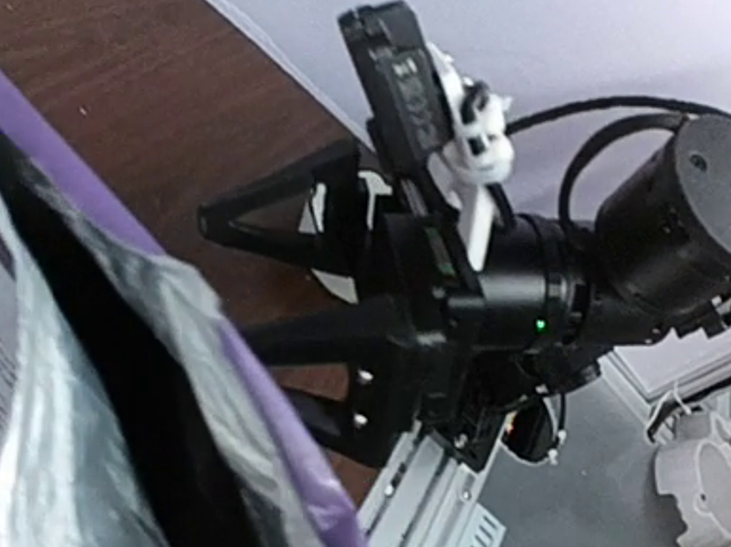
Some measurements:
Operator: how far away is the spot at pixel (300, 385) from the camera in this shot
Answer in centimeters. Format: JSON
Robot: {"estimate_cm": 48.2}
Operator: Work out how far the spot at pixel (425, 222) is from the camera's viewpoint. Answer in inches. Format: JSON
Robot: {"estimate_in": 9.3}
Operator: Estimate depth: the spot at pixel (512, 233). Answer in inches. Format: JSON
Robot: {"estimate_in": 9.6}
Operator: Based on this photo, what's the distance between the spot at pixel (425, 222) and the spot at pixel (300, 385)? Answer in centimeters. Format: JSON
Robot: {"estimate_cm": 27.7}
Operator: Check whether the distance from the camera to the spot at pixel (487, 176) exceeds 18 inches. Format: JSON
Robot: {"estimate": false}
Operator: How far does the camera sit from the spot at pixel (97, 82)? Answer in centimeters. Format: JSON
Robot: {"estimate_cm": 52.6}
